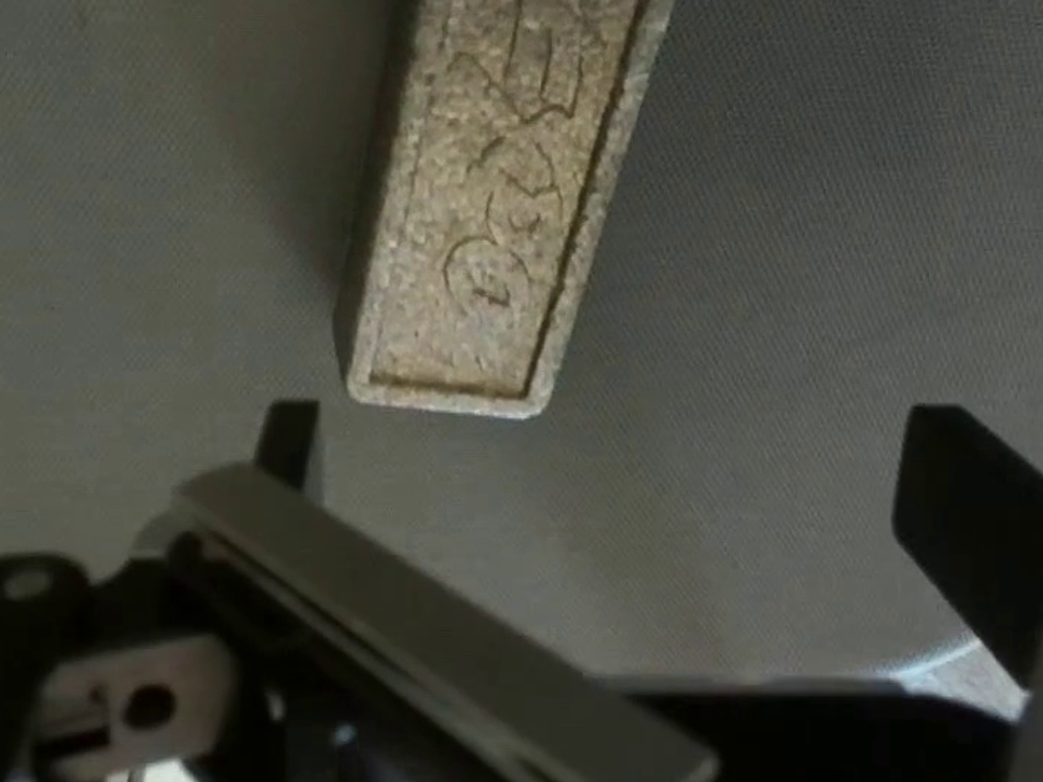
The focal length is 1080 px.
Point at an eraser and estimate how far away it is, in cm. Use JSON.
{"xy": [518, 136], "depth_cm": 22.1}
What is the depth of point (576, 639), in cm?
33.1
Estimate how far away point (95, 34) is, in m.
0.230
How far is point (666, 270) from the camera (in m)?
0.270
